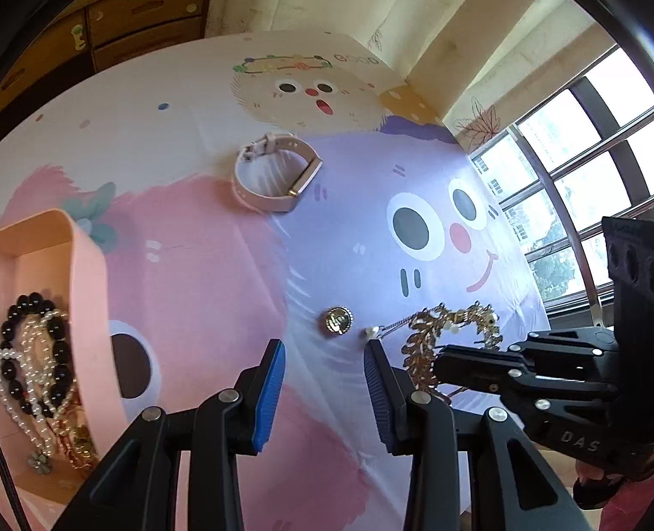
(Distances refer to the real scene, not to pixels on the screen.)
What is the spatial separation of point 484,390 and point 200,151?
9.89 inches

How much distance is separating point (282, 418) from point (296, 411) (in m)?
0.010

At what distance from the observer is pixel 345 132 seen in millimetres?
235

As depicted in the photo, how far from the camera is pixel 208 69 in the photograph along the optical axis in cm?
20.9

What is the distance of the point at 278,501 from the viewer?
12.2 cm

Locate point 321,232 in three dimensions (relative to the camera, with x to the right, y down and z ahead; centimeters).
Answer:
(-0.4, -2.4, 19.2)

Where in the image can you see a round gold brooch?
(337, 321)

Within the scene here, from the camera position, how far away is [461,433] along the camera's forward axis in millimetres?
61

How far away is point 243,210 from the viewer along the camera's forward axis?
176 millimetres

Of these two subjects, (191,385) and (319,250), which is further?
(319,250)

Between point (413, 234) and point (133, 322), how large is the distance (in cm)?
22.7

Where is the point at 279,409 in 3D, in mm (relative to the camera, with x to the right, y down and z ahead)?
(-29, 90, 145)

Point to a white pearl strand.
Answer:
[19,376]

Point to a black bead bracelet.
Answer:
(32, 351)

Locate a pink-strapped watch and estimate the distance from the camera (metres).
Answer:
(275,172), 0.194 metres

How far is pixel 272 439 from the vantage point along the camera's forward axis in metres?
0.138

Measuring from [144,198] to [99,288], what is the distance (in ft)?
0.236

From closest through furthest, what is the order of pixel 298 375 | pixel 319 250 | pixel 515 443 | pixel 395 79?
pixel 515 443
pixel 298 375
pixel 319 250
pixel 395 79

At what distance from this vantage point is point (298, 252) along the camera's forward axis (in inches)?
7.13

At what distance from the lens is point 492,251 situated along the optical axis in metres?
0.265

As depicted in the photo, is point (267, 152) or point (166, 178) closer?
point (166, 178)

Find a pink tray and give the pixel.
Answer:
(88,291)
